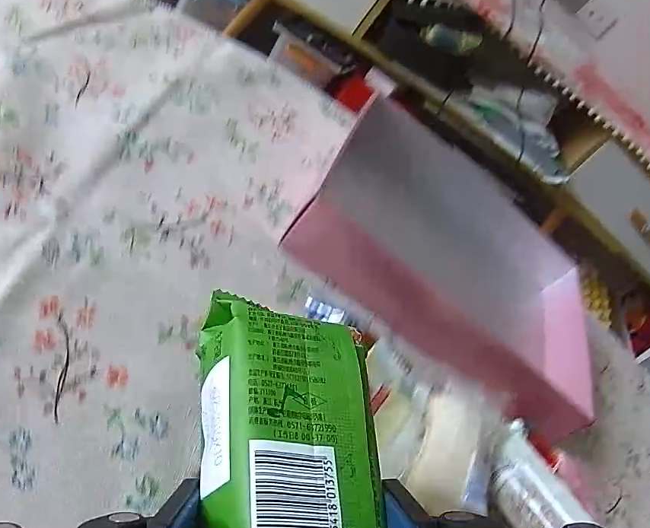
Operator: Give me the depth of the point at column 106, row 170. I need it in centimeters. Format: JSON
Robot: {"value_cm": 30.1}
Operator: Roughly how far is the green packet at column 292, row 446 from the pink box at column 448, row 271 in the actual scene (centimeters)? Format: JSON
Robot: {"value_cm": 32.7}
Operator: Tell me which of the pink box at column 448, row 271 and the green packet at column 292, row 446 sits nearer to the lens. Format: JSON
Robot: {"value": "green packet"}
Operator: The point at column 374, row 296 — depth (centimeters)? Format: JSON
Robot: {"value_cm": 32.8}
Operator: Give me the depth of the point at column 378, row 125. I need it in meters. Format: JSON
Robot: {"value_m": 0.460}
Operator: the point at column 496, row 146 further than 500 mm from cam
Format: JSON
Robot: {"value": true}
